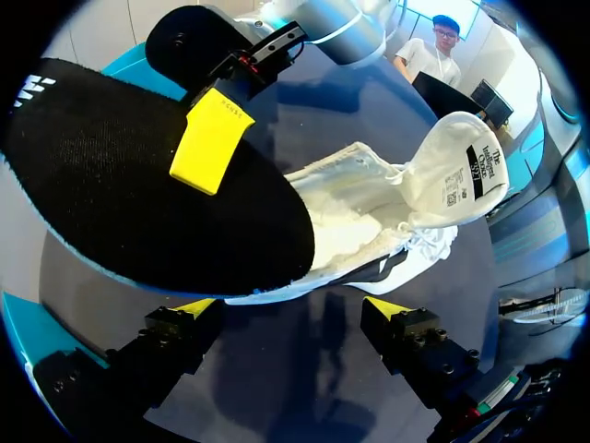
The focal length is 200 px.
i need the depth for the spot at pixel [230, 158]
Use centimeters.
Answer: 7.9 centimeters from the camera.
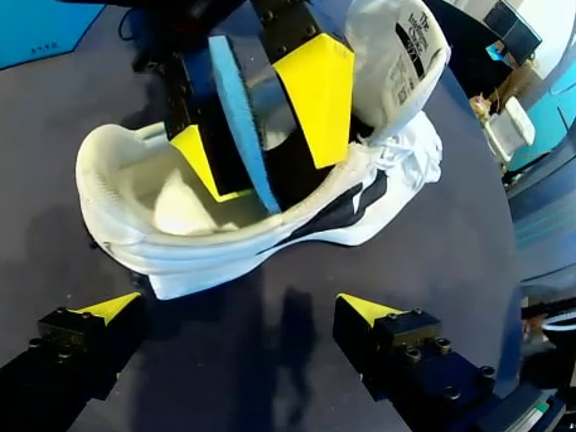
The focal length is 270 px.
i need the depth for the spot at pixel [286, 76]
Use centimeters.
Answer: 8.0 centimeters from the camera.
